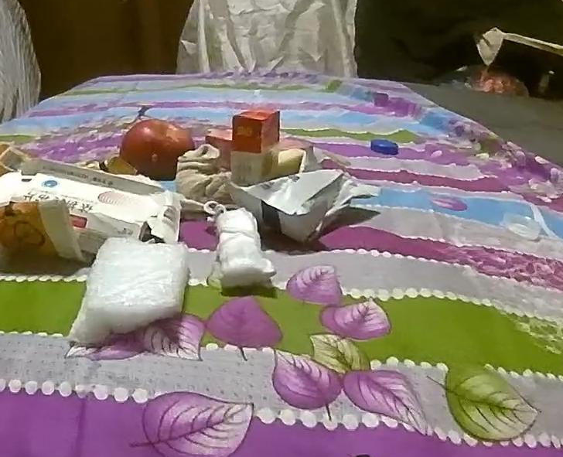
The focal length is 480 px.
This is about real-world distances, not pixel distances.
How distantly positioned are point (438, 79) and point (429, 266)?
165.5cm

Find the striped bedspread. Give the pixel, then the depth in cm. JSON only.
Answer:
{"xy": [458, 339], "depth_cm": 24.8}

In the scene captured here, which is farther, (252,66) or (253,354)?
(252,66)

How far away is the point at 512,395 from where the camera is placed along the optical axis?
8.42 inches

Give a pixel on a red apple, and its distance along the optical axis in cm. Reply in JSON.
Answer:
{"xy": [157, 146], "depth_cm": 47.2}

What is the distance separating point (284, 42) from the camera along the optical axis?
1.719 meters

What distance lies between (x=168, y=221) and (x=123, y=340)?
105 millimetres

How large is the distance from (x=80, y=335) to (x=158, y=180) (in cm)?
28.8

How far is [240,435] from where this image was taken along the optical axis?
0.180 m

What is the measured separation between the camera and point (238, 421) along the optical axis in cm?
18.5

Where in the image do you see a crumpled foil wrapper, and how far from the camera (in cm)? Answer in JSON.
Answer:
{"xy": [296, 200], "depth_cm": 34.4}

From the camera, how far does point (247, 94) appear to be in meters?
1.015

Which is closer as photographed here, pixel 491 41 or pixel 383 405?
pixel 383 405

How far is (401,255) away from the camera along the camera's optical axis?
0.336m

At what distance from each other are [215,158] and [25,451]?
293 mm

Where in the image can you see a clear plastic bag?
(134,289)

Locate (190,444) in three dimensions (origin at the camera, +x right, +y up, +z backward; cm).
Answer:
(-3.4, -8.5, -17.3)

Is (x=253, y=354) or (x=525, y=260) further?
(x=525, y=260)

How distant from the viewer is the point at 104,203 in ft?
1.008

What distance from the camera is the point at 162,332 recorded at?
23.0 centimetres

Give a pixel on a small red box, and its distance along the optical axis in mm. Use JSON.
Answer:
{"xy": [255, 132], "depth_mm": 356}

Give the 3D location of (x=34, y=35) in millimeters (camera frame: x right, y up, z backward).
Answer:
(-1364, 1234, -2432)

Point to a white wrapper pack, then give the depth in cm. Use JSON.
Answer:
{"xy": [72, 219], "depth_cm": 29.3}
